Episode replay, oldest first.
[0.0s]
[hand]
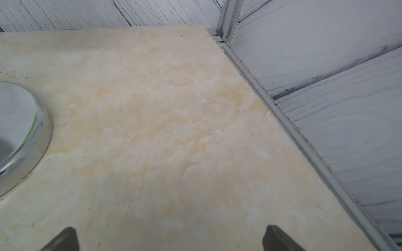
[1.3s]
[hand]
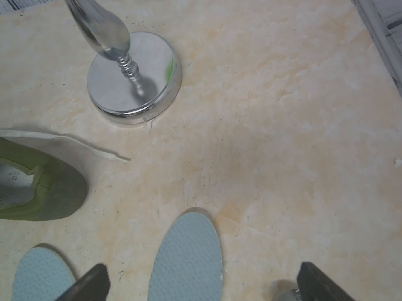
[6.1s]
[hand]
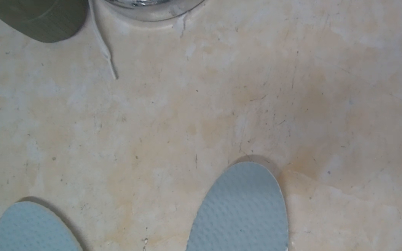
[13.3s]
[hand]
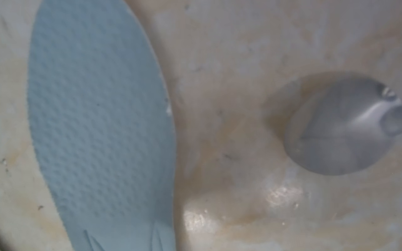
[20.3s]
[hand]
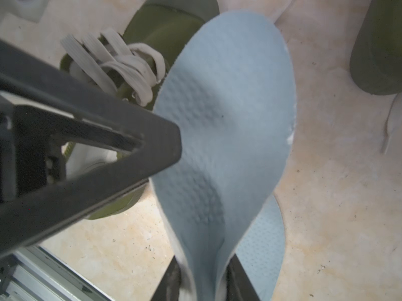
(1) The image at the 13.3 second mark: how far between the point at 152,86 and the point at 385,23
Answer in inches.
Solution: I'd say 3.7 inches.
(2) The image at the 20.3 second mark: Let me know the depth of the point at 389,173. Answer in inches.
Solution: The camera is 7.2 inches from the point at 389,173.
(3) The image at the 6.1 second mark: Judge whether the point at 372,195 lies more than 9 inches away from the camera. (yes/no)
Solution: no
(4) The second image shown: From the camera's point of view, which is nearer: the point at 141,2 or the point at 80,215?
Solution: That's the point at 80,215.
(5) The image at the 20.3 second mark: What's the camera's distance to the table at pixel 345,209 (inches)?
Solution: About 7.5 inches from the camera.
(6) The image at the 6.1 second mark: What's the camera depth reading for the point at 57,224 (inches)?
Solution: That's 9.9 inches.
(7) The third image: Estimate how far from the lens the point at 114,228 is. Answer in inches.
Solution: 9.4 inches.
